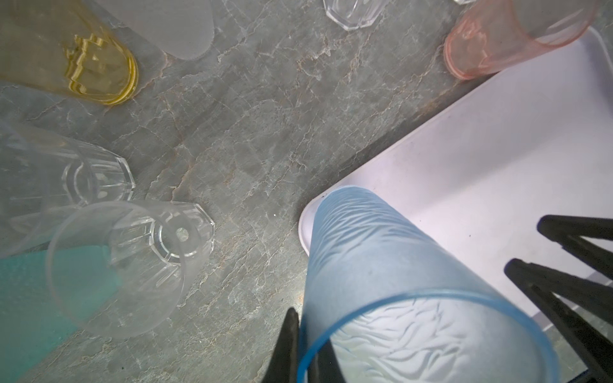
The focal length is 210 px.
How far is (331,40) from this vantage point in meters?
0.221

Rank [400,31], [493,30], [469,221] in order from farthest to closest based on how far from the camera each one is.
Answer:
[469,221]
[400,31]
[493,30]

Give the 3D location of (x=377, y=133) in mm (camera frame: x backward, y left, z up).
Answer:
(-232, -79, 62)

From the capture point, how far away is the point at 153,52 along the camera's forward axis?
0.684ft

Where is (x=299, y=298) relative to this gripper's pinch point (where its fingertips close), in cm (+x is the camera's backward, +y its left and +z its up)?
(-14.6, 0.5, -5.8)

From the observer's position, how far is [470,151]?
0.786 ft

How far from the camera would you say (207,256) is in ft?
0.749

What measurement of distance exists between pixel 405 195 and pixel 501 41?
14.2cm

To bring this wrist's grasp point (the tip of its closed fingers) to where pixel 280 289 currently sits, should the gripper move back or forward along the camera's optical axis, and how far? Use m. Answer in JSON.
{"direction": "forward", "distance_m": 0.143}

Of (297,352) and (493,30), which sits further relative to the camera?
(493,30)

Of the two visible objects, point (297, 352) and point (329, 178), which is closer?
point (297, 352)

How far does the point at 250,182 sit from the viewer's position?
22.6 cm

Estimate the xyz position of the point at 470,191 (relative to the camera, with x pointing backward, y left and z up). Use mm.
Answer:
(-244, -189, 4)

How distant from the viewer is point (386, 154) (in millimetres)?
231

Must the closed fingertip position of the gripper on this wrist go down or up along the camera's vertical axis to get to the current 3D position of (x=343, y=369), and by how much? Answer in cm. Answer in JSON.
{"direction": "down", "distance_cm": 4.0}

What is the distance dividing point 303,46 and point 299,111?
60 mm

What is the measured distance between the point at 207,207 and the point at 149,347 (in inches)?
6.12

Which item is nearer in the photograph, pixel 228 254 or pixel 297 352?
pixel 297 352

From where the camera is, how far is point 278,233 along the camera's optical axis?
232 mm

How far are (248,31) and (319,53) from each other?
73 millimetres

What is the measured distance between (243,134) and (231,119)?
1.8cm

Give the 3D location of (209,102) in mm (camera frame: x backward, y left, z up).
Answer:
(-216, 96, 87)

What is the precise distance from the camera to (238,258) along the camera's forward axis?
0.759 feet

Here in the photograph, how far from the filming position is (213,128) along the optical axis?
219mm

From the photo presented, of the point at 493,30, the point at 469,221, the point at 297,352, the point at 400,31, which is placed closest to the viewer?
the point at 297,352

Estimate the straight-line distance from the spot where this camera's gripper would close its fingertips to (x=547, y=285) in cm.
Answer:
15.2
